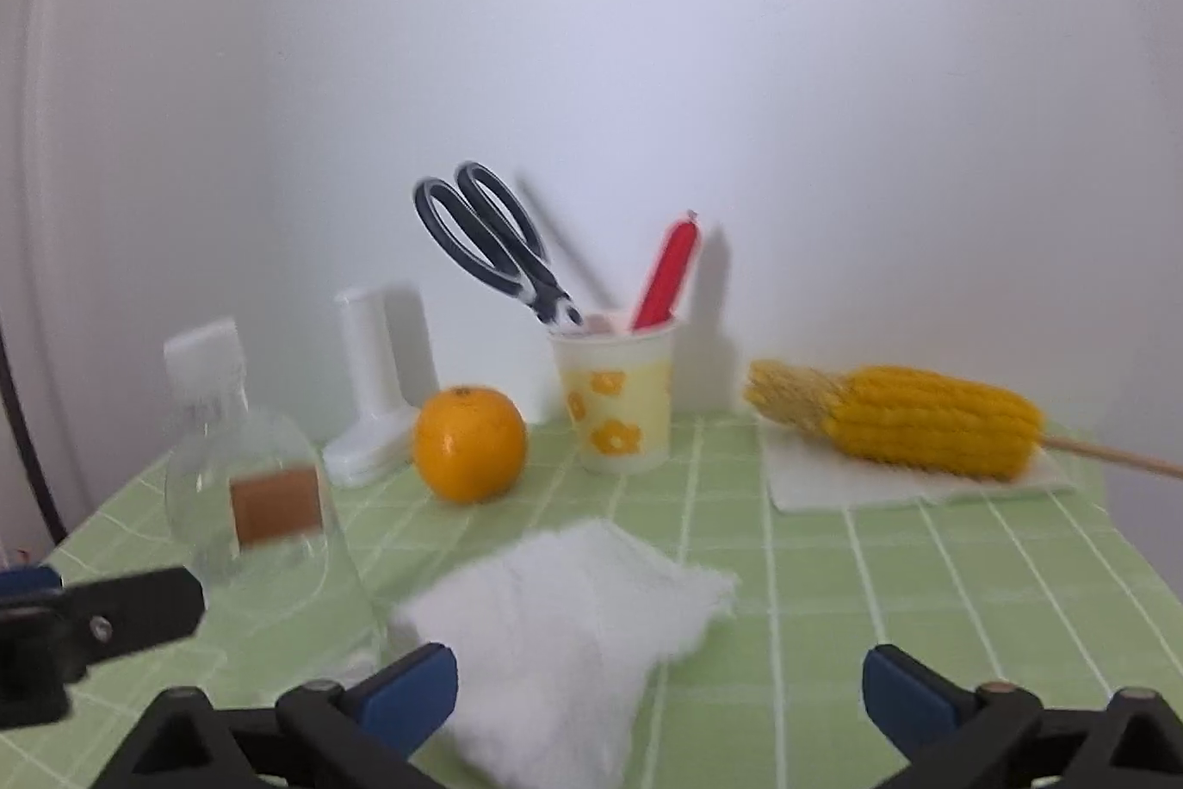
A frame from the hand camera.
Does the flowered paper cup have a width smaller than 3.5cm? Write 1 for yes and 0 for no.
0
Getting the white plastic holder near (375,443) to the green cloth near (1031,591) means moving it which way on screen, right or left?
right
in this photo, which way does the white plastic holder near (375,443) have to slide to end up at the flowered paper cup: right or left?
right
quick depth q: does the white plastic holder near (375,443) need to go farther from the cam or closer to the cam to get to the green cloth near (1031,591)?
closer
As seen in the frame, should the flowered paper cup be carried up or down to reach the green cloth near (1031,591)?
down
In the wrist camera image, which vertical direction is the green cloth near (1031,591) from the white plastic holder near (375,443)? Reply with down or up.
down
